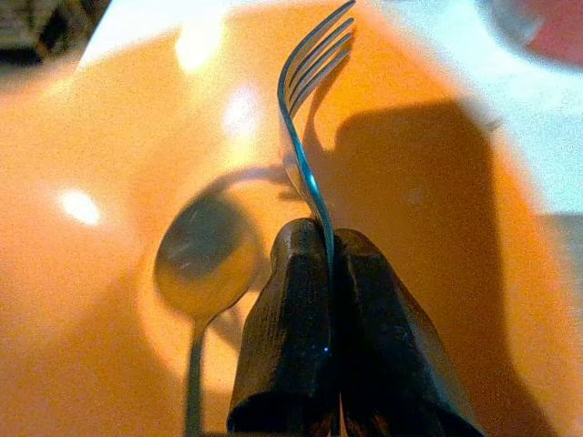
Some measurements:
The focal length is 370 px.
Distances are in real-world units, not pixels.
What's the distance between the spot at [211, 81] and the spot at [147, 269]?
Around 8.4 cm
Distance of the spot at [549, 83] relative to the spot at [124, 313]?
Around 23.2 cm
The spot at [147, 269] is how far from the camera?
Around 15.8 cm
At what distance from the camera does the spot at [549, 83] appear?
Around 18.8 cm
